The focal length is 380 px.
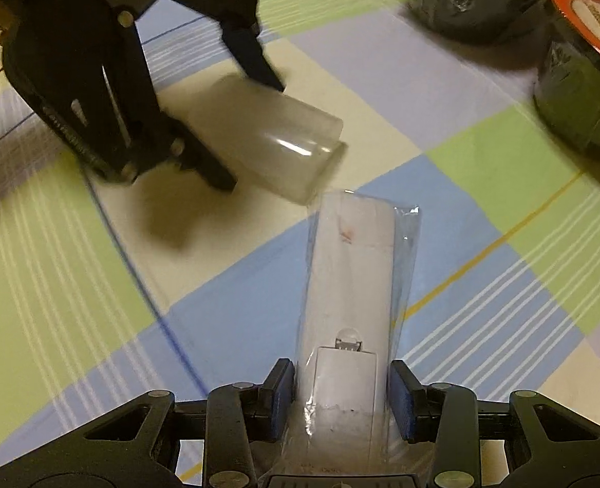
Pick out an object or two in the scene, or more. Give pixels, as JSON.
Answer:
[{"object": "clear plastic bag", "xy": [353, 292]}]

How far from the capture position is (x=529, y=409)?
0.072m

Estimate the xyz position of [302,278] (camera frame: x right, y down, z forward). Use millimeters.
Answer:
(1, 16, 185)

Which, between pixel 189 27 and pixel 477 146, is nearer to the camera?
pixel 477 146

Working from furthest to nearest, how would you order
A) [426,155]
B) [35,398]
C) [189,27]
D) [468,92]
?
[189,27]
[468,92]
[426,155]
[35,398]

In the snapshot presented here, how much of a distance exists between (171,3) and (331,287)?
0.313m

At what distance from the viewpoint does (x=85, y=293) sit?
0.597 feet

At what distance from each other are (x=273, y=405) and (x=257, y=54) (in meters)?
0.181

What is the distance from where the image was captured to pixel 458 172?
21.2cm

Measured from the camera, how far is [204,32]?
272 millimetres

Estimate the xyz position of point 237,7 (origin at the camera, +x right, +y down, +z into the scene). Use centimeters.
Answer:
(-3.6, -12.4, 17.3)

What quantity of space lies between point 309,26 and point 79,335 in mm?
266

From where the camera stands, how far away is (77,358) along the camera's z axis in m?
0.167

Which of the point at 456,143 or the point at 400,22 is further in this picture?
the point at 400,22

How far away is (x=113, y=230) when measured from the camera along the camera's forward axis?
19.8 centimetres

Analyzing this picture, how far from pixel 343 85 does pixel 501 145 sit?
11.1 cm

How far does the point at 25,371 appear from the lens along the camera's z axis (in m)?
0.163

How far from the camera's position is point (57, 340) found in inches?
6.73
